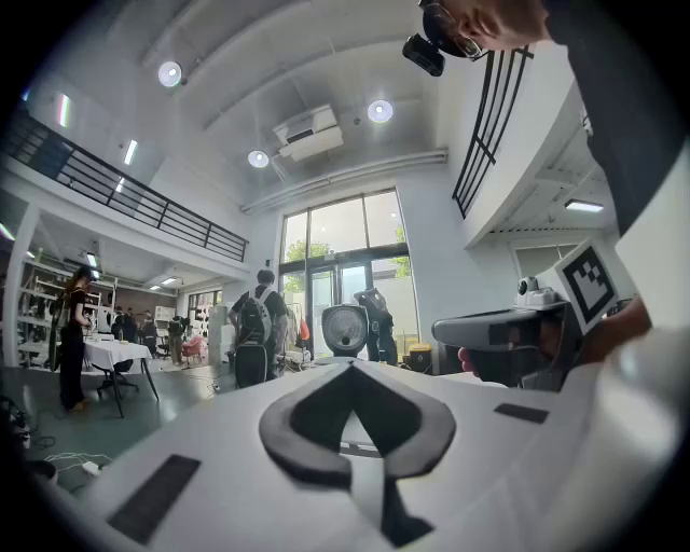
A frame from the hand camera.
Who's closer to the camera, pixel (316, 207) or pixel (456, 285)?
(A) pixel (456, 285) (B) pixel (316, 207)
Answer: A
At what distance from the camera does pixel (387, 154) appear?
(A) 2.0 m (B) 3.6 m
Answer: B
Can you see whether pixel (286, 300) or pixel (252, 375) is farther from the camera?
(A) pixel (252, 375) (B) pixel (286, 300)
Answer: B
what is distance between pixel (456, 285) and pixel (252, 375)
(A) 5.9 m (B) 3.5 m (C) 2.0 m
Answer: B
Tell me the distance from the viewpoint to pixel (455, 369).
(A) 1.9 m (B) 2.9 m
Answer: A
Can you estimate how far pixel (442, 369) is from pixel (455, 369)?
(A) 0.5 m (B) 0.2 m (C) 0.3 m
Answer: C
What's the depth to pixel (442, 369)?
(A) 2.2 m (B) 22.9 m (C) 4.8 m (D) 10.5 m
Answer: A
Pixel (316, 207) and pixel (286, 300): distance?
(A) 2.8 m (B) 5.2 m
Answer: A
